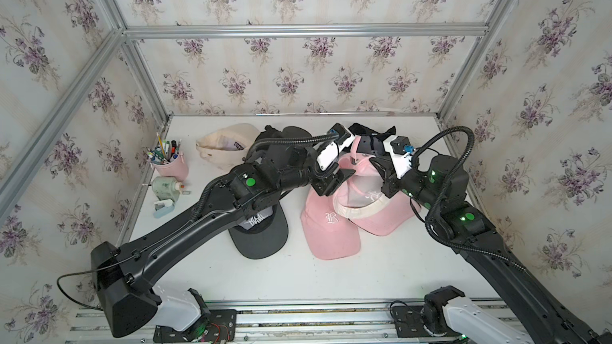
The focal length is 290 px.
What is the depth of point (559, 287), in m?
0.75
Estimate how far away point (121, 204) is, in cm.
98.0
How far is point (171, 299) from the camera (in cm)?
54.0
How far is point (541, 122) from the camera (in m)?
0.81
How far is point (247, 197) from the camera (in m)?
0.46
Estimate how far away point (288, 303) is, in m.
0.80
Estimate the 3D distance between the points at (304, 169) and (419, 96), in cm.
88.0
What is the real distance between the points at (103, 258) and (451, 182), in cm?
57.3
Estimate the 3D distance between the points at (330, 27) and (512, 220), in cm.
85.1
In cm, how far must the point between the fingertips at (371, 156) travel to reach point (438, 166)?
20.0
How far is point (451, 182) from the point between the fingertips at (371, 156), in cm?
22.8
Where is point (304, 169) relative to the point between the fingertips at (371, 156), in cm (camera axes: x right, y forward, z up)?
-17.5, -18.3, -1.5
